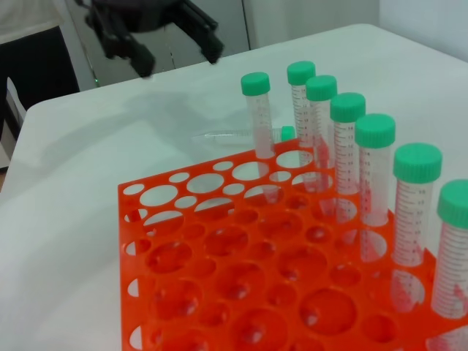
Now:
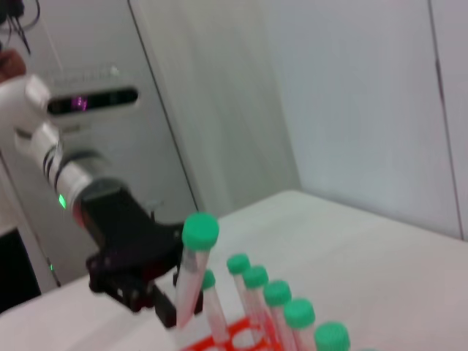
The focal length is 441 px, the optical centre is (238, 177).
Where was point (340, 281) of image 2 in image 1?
[406, 125]
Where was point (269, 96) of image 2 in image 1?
out of view
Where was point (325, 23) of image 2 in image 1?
out of view
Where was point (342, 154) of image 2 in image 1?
out of view
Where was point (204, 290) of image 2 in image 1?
[254, 96]
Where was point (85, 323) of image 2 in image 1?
[121, 125]
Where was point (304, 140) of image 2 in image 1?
out of view
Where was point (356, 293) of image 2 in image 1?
[423, 140]
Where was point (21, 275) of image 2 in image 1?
[64, 77]
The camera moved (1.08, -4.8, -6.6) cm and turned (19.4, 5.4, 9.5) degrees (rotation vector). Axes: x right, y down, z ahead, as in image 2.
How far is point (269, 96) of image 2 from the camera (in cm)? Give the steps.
Same point in image 1: out of view, so can't triangulate
Depth by eye ≈ 118.0 cm
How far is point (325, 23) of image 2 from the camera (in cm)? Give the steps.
Same point in image 1: out of view, so can't triangulate
Depth by eye ≈ 70.5 cm
